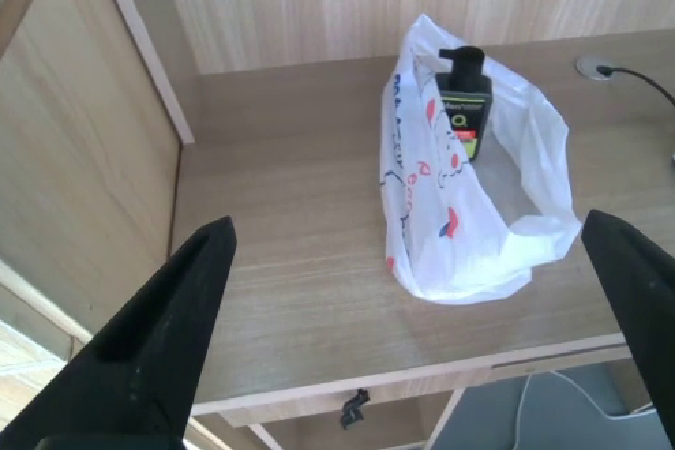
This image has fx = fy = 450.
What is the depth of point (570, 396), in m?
1.047
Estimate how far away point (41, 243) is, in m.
0.264
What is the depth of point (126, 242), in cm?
37.6
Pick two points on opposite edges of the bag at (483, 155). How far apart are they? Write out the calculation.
Real size ~ 20.0 cm
Opposite edges: (380, 164), (564, 149)
Size in pixels = sqrt((564 - 380)**2 + (164 - 149)**2) = 185 px
